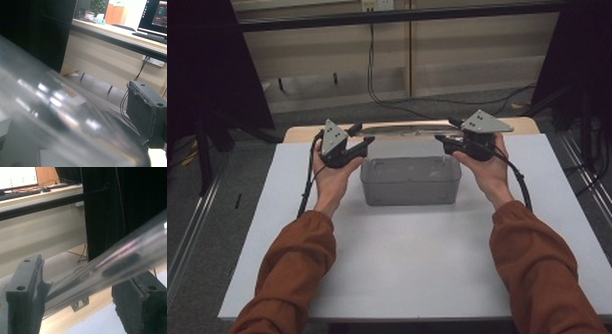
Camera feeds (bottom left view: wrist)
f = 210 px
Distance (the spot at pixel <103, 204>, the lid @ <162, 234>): 1.34 m
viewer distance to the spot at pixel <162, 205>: 1.33 m
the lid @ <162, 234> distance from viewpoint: 0.06 m
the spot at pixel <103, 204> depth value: 1.37 m
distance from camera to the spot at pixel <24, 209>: 1.00 m
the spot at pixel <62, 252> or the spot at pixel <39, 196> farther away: the spot at pixel <62, 252>
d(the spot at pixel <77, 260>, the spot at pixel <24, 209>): 1.16 m
